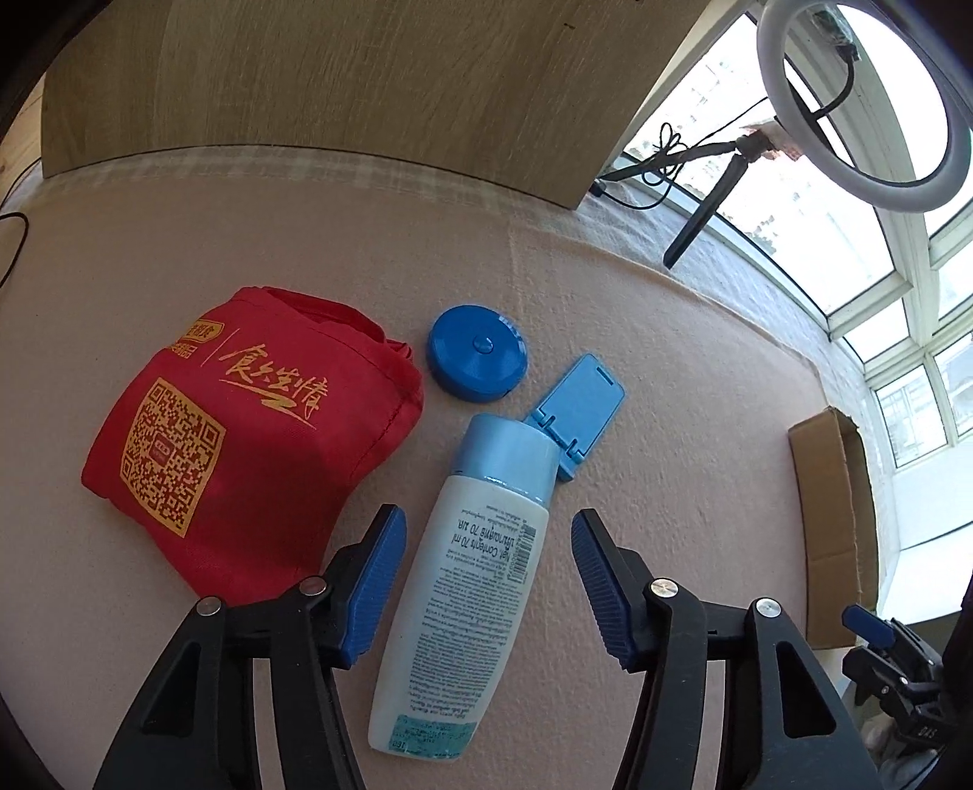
> The round blue tape measure or the red drawstring bag: which one is farther away from the camera?
The round blue tape measure is more distant.
> Set the gripper width for the round blue tape measure: how wide is it?
Maybe 4.9cm.
> Work out how far the pink felt mat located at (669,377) is from the camera's viewpoint.
25.1cm from the camera.
> In terms of distance to the camera, which is greater: the white lotion bottle or the blue folding phone stand?
The blue folding phone stand sits farther back.
> Straight-line distance, the white lotion bottle located at (463,584) to the round blue tape measure located at (476,353)?
I'd say 10.3cm.
